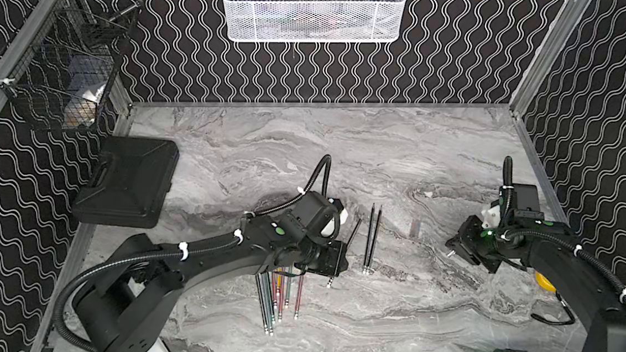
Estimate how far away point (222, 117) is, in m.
1.21
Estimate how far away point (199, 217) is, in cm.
99.7
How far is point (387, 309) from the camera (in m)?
0.86
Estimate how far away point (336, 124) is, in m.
1.19
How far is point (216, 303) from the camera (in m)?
0.87
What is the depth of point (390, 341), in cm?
82.3
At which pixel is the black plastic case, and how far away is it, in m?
(134, 174), 1.005 m
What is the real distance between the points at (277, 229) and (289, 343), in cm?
31.0
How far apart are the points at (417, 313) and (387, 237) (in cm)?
17.9
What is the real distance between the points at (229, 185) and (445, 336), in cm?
59.6
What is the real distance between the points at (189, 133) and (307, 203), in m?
0.59
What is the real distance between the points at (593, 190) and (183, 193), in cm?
96.9
